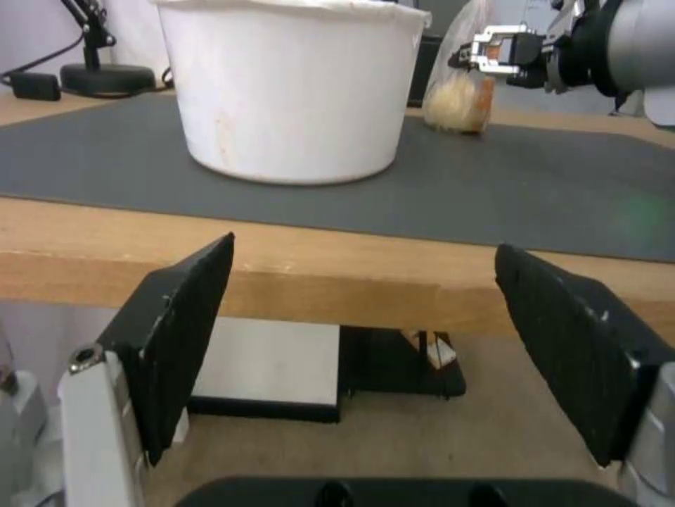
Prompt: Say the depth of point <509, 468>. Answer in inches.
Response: 39.9 inches

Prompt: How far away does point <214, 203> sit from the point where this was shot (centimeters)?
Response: 22.7 centimeters

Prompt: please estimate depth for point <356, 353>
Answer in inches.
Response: 49.6 inches

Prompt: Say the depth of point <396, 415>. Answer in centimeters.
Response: 113.2 centimeters

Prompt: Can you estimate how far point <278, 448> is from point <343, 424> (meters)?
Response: 0.211 meters

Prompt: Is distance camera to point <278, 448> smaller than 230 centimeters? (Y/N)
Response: Y

